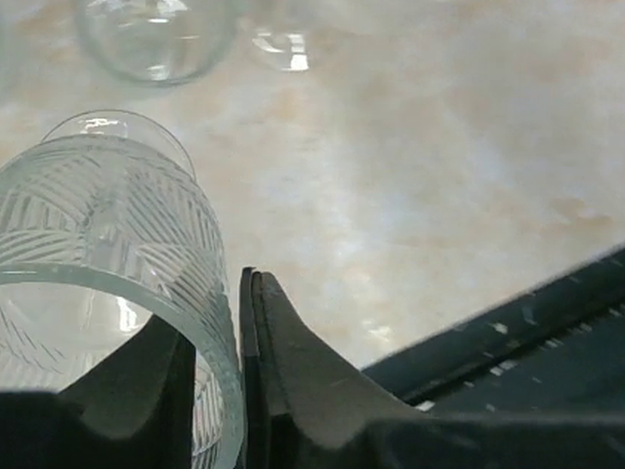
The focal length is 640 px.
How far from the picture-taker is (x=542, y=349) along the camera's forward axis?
0.473m

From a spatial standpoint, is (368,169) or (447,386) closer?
(368,169)

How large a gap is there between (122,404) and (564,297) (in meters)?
0.454

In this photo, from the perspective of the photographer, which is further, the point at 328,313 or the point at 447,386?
the point at 447,386

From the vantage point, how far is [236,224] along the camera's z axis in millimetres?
391

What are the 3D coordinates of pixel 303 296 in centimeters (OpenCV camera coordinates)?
(-0.7, 3.9, 41.1)

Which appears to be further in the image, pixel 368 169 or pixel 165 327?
pixel 368 169

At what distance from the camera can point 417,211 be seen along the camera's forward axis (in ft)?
1.418

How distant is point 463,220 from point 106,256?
367 millimetres

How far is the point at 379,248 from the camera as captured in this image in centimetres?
42.5

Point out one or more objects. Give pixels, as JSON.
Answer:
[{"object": "wine glass", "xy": [64, 251]}]

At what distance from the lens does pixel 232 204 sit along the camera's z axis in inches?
15.30

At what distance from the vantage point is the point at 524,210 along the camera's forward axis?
460 mm

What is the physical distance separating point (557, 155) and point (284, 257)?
20.7 cm

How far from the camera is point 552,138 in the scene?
46.2cm

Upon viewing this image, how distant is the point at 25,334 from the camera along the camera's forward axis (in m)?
0.143

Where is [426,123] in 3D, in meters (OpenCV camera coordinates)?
(0.073, -0.072, 0.428)

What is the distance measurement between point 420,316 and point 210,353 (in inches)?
13.59
